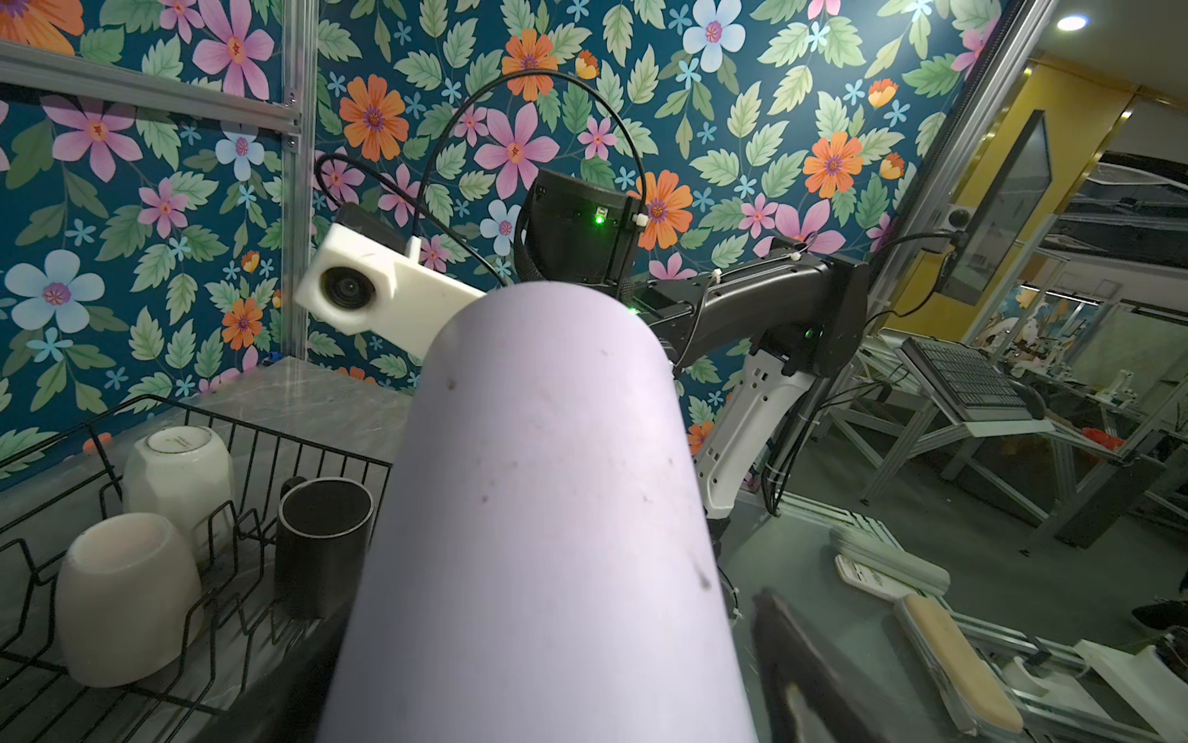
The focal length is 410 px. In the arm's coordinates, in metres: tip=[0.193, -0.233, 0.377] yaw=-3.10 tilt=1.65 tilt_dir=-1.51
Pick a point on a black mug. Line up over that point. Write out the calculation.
Black mug: pixel (322, 540)
Where the gripper would land: (566, 616)
Gap right in the image ≈ -0.166 m
Gap up in the image ≈ 0.225 m
Image right, in the arm's axes = (cos(yaw), sin(yaw)) = (cos(-3.10), sin(-3.10)) = (-0.999, -0.042)
Image up, in the arm's axes = (-sin(yaw), cos(yaw)) = (0.042, -0.999)
Move = gap right × image right + gap up × image up = -0.166 × (-0.999, -0.042) + 0.225 × (0.042, -0.999) = (0.175, -0.218) m
New position = tip + move = (0.193, -0.233) + (0.175, -0.218) = (0.368, -0.451) m
Distance to move = √(0.175² + (-0.218)²) = 0.280 m
Lined up to begin with (within 0.02 m)? 0.280 ≥ 0.02, so no
